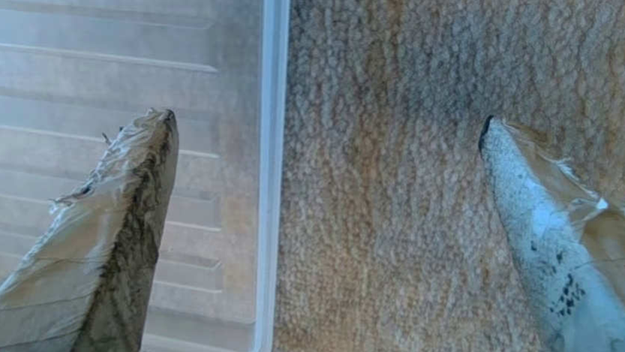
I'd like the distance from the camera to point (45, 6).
Close to 16.9 centimeters.
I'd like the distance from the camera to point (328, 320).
Close to 21.4 centimeters.
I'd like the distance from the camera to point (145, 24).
Close to 16.6 centimeters.
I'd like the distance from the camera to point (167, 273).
Close to 21.7 centimeters.
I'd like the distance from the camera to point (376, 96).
Close to 16.5 centimeters.
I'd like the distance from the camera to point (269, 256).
Close to 20.4 centimeters.
